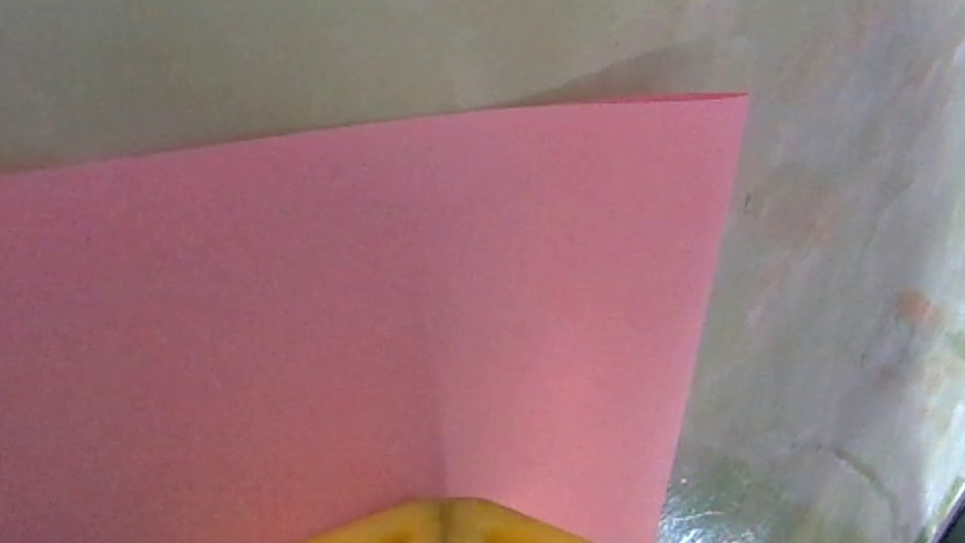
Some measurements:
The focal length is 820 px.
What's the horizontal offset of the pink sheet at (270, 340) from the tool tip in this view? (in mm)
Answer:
left 15
